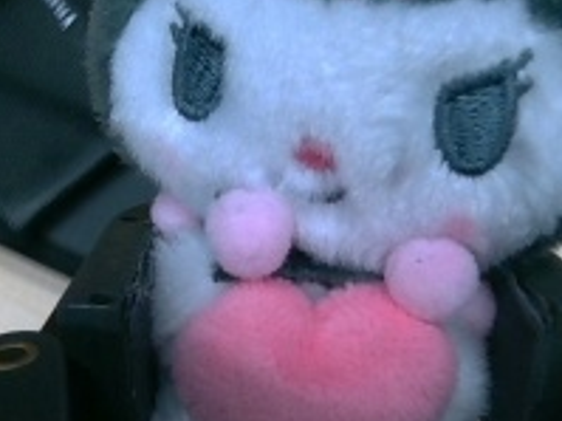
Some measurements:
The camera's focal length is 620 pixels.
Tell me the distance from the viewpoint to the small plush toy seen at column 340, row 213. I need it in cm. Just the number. 6.8
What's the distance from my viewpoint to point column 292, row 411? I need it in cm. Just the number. 6.8
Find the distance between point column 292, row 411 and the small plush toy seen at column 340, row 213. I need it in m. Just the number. 0.023
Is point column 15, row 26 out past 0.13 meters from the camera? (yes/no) yes
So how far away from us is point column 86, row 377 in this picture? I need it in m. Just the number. 0.072
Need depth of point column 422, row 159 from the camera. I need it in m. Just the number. 0.064
